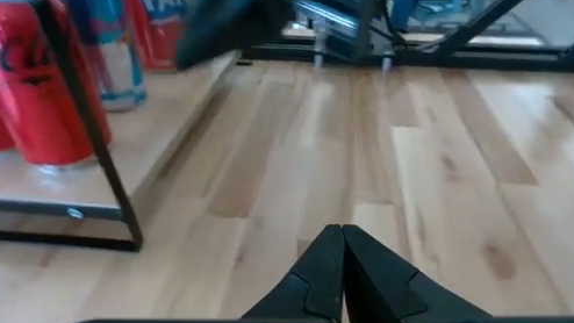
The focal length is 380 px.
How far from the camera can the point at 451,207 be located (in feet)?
1.04

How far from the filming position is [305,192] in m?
0.34

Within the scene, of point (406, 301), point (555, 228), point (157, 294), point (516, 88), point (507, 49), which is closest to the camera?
point (406, 301)

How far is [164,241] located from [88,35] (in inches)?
7.53

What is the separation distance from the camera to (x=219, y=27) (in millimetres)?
242

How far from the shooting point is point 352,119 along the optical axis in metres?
0.46

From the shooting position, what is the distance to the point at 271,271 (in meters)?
0.27

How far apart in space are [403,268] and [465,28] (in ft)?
1.97

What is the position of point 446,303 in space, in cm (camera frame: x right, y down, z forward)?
(2.6, 2.4, 6.0)

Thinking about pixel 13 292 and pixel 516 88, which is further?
pixel 516 88

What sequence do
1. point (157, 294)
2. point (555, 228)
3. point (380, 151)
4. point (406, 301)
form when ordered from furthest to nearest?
point (380, 151)
point (555, 228)
point (157, 294)
point (406, 301)

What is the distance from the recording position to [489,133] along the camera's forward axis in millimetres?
424

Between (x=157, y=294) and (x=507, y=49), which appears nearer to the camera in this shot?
(x=157, y=294)

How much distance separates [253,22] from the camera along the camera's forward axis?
0.852 feet

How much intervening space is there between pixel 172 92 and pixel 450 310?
406 mm

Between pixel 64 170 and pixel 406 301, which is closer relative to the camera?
pixel 406 301

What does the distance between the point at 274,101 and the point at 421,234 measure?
27.9 centimetres

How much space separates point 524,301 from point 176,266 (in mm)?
243

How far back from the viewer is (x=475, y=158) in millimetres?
381

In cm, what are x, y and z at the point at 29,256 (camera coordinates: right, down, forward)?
(-19.2, 7.1, 28.8)

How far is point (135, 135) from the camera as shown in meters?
0.34

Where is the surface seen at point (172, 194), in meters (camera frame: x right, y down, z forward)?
(-0.103, 0.030, 0.345)

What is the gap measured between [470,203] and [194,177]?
0.837ft
